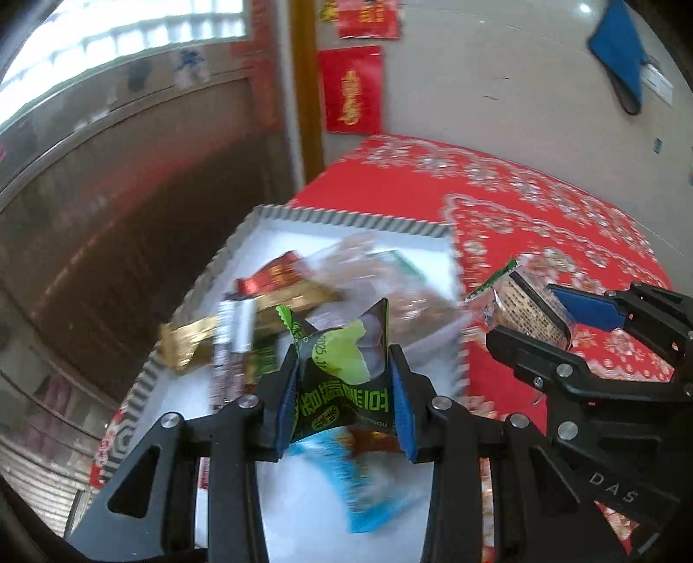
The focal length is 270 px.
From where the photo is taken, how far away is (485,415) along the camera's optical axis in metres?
0.16

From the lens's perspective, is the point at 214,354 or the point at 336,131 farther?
the point at 336,131

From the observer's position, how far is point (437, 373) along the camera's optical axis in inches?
7.28

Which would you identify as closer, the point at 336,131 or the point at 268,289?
the point at 268,289

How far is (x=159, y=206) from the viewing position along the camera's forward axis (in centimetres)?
35.8

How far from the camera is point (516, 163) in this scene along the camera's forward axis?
20.64 inches

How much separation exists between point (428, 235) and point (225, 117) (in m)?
0.46

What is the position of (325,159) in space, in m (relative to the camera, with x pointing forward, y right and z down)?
(0.752, -0.056, -0.389)

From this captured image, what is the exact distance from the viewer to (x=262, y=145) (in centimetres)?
55.2

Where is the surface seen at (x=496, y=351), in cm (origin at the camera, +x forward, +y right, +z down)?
(11.1, 7.4, 3.1)

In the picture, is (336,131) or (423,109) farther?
(336,131)

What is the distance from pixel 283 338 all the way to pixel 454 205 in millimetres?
305

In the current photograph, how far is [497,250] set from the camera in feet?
0.94

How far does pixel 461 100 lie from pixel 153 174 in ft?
2.23

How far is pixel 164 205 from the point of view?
1.210ft

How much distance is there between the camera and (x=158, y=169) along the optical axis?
0.33m

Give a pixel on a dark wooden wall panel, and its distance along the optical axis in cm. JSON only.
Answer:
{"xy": [129, 217], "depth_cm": 30.7}
